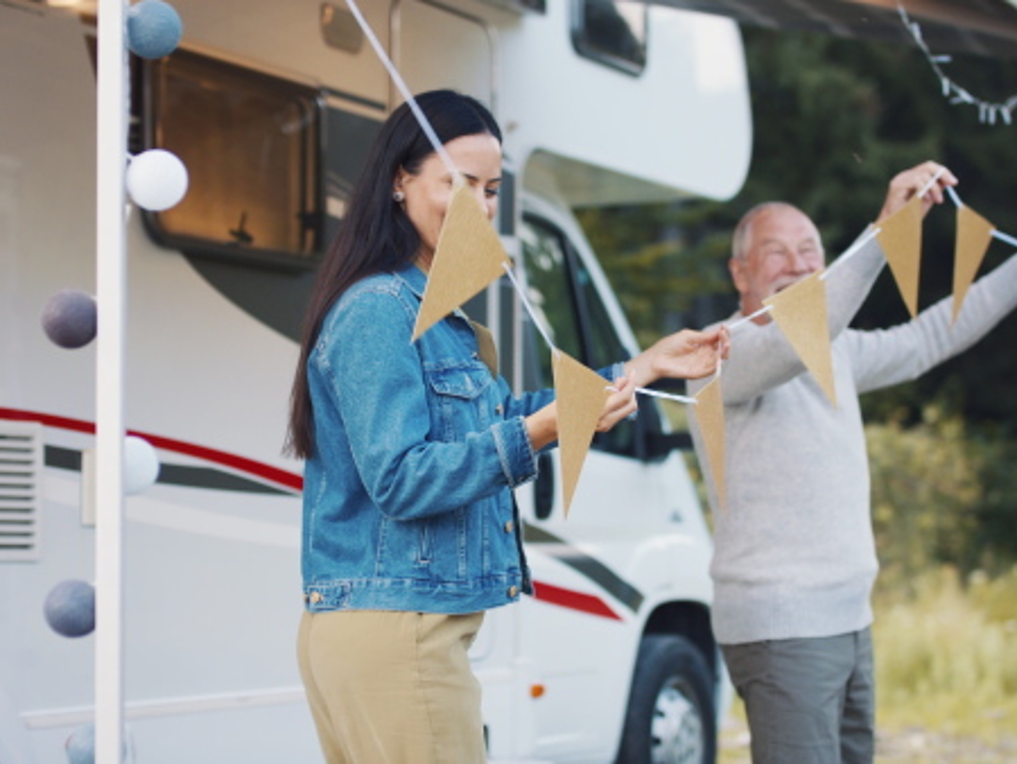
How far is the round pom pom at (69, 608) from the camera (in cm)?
222.3
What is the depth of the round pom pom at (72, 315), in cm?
222.1
